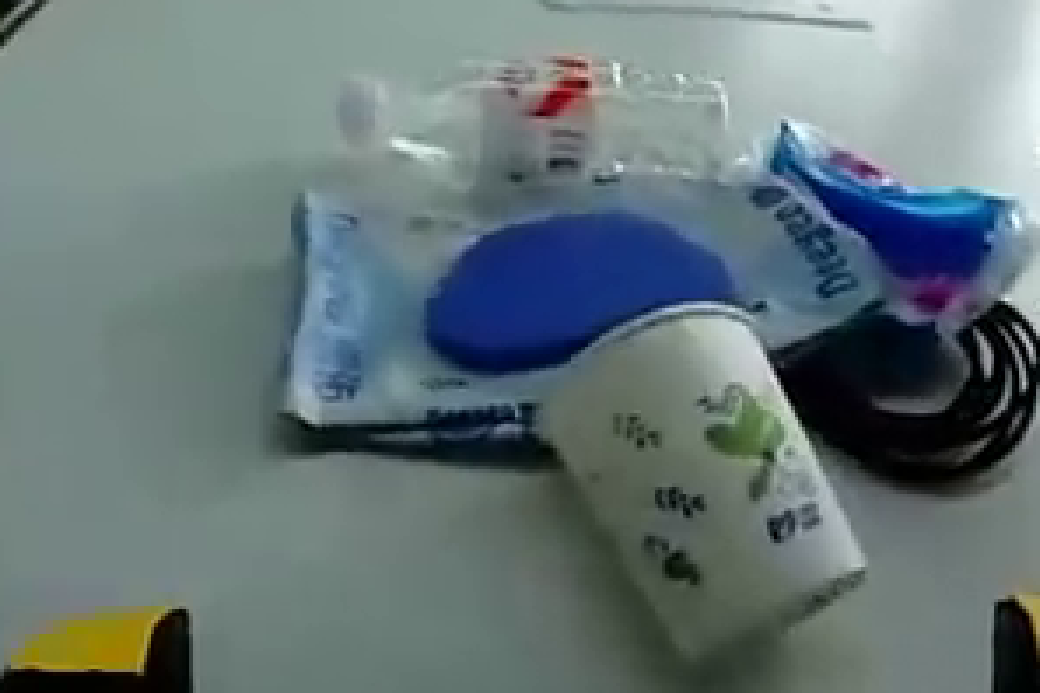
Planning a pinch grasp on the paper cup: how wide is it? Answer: 5.5 centimeters
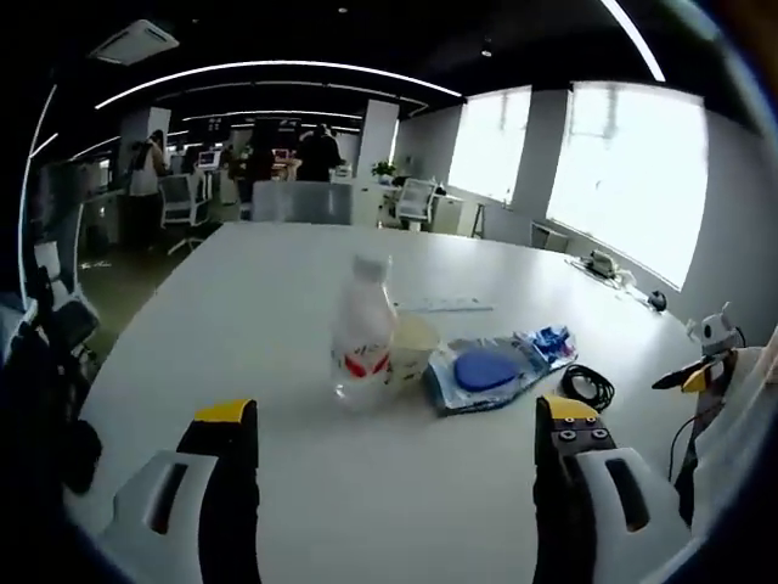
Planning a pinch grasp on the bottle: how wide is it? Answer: 5.7 centimeters
